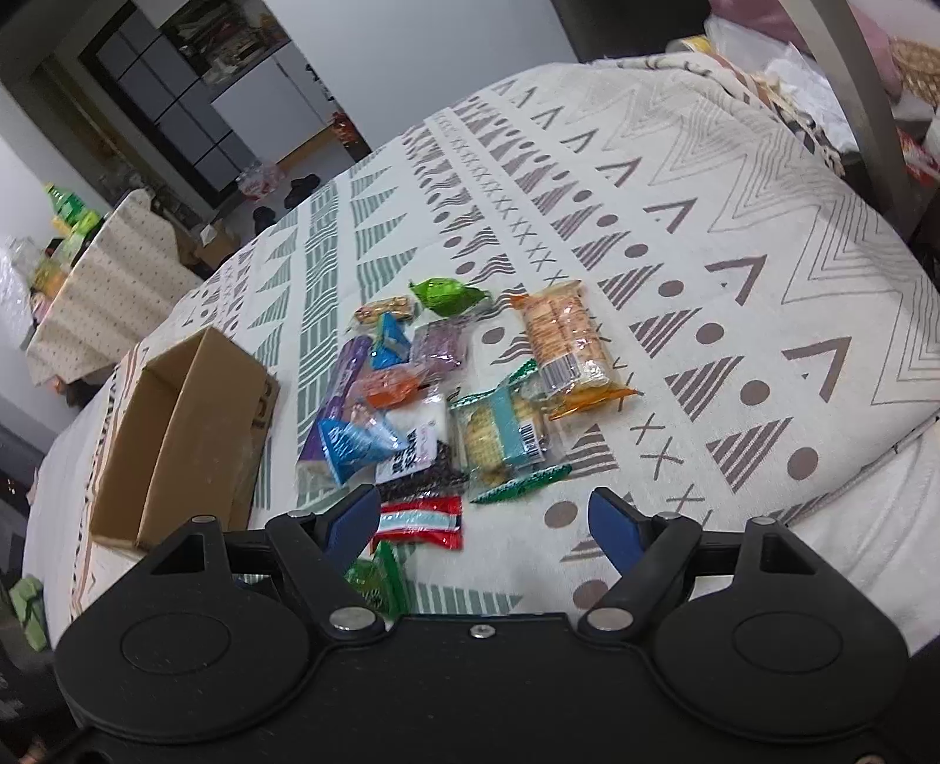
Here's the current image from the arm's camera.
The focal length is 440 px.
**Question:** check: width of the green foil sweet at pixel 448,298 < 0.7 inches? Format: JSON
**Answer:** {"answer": false}

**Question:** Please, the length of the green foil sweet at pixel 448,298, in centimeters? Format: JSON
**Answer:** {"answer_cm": 5.2}

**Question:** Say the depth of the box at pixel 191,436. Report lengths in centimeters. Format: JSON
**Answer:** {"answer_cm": 28.4}

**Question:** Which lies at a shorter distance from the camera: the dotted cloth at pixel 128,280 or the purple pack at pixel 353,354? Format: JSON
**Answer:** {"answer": "purple pack"}

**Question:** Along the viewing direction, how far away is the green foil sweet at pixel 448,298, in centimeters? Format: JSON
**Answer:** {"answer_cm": 31.1}

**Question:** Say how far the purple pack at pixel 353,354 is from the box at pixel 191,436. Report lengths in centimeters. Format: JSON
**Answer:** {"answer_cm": 14.8}

